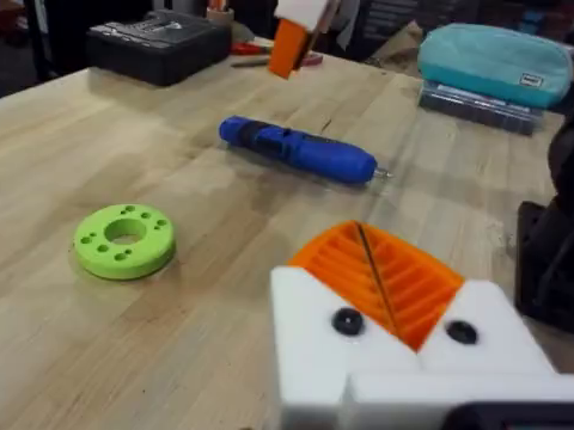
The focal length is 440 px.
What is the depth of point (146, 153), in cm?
54.9
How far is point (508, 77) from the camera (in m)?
0.710
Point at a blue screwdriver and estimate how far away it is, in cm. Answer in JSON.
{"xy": [322, 155], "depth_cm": 52.1}
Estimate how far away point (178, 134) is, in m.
0.598
